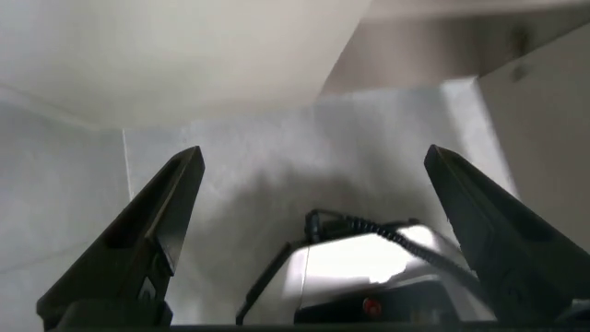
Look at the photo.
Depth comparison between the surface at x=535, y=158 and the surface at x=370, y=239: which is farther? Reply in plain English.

Of the surface at x=535, y=158 and the surface at x=370, y=239, the camera is farther from the surface at x=535, y=158.

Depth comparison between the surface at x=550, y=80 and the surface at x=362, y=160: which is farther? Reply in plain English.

Of the surface at x=550, y=80 and the surface at x=362, y=160, the camera is farther from the surface at x=362, y=160.

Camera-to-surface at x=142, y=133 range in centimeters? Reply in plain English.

As far as I can tell, the surface at x=142, y=133 is 70.1 cm from the camera.

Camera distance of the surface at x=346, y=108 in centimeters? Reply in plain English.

The depth of the surface at x=346, y=108 is 75.9 cm.

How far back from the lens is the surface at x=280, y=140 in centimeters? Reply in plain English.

The camera sees the surface at x=280, y=140 at a depth of 73.8 cm.

